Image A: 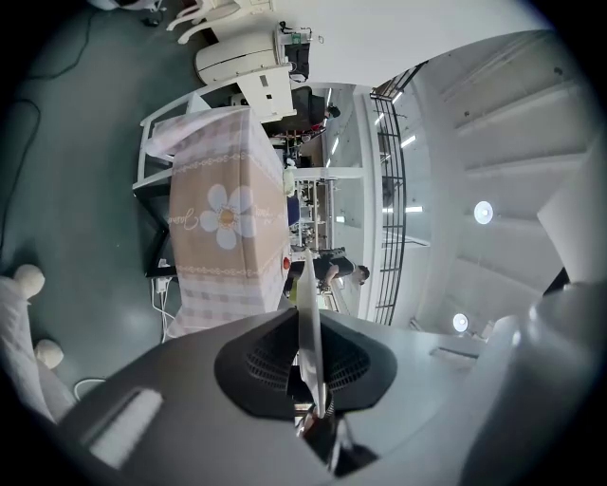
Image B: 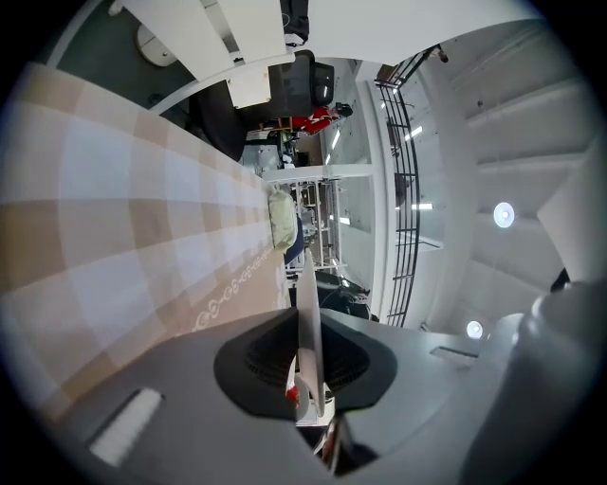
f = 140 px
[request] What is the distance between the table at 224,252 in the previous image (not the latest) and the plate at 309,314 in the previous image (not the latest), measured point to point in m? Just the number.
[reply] 0.35
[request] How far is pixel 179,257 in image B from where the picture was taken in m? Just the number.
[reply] 0.09
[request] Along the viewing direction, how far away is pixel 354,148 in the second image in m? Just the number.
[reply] 3.12
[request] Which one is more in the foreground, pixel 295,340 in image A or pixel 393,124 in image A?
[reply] pixel 295,340 in image A
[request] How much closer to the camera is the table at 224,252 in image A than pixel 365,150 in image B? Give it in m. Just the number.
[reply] 2.29
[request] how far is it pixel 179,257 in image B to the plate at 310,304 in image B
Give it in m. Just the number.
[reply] 0.10
